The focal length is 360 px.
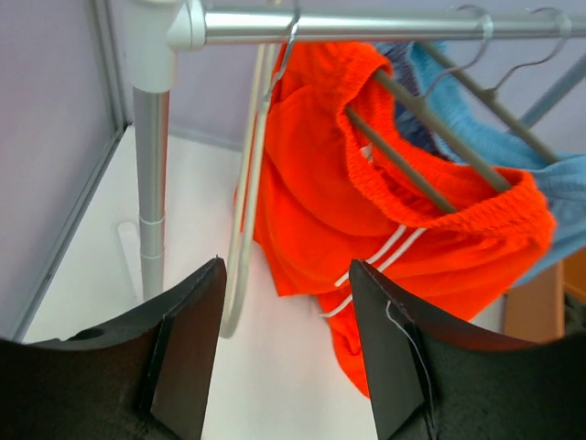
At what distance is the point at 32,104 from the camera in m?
0.462

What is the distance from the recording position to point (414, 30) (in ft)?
0.772

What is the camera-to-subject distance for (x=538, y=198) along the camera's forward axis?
290mm

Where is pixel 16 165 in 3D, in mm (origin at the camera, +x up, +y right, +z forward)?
(75, -361, 458)

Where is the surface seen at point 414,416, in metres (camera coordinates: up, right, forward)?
(-0.041, 0.026, 0.076)

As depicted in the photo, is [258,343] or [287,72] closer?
[287,72]

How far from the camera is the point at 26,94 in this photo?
444 mm

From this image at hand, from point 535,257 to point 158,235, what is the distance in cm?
33.8

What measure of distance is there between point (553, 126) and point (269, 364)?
0.712m

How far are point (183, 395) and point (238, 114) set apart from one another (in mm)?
716

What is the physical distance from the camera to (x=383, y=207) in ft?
1.193

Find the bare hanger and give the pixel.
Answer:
(245, 230)

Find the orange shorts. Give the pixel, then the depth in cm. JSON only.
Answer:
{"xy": [366, 211], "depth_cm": 41.9}

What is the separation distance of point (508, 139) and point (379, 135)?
142mm

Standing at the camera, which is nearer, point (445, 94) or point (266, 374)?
point (445, 94)

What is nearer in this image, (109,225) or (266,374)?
(266,374)

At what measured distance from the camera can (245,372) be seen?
1.816 feet

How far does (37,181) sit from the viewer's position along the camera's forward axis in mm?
513

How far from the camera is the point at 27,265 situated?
21.01 inches
